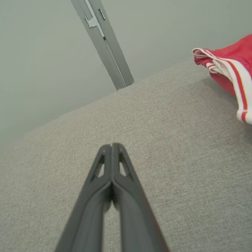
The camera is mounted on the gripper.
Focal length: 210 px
the spot at pixel 199,118 depth estimate (centimetres) = 28
the spot at pixel 30,102 depth estimate (centimetres) = 77
the spot at pixel 27,117 depth estimate (centimetres) = 81
the spot at pixel 107,63 depth estimate (centimetres) = 73
the spot at pixel 220,126 depth estimate (centimetres) = 25
the spot at pixel 218,135 depth estimate (centimetres) = 24
estimated depth of the spot at pixel 172,21 (centimetres) = 68
straight-line distance the spot at pixel 199,118 to the spot at pixel 172,21 (centimetres) = 51
